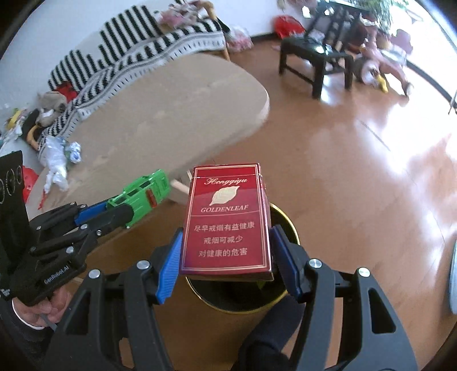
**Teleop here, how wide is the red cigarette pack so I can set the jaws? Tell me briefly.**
Somewhere near 5.3 cm.

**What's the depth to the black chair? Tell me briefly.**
That's 65.6 cm.

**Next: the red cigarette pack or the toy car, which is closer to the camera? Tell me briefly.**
The red cigarette pack is closest.

